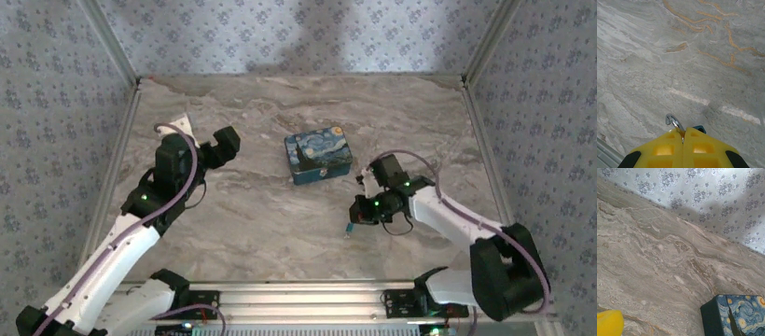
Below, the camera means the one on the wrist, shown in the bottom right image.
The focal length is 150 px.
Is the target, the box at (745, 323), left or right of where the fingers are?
right
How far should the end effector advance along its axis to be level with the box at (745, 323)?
189 millimeters
